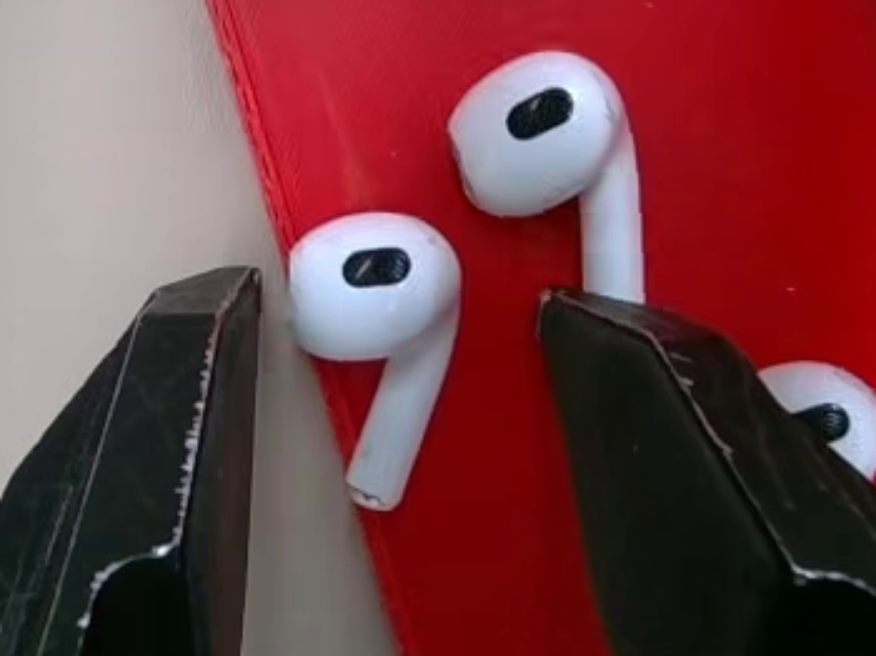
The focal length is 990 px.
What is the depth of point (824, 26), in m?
0.109
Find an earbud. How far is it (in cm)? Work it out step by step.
Location: (374, 276)
Edges: (374, 214), (374, 509)
Span in the image = 509 - 214 = 295 px
Actual span ~ 3.1 cm
Depth = focal length * actual span / span in the image = 990 * 3.1 / 295 = 10.4 cm
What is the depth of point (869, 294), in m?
0.110
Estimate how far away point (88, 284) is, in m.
0.106
